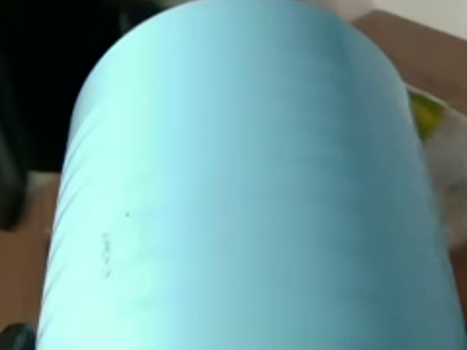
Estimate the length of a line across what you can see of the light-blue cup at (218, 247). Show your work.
Actual span ≈ 5.9 cm
Edges: (51, 247), (444, 247)
Span in the image = 444 − 51 = 393 px
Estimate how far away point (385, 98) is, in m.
0.11
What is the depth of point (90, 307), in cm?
8.1
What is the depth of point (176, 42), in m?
0.10
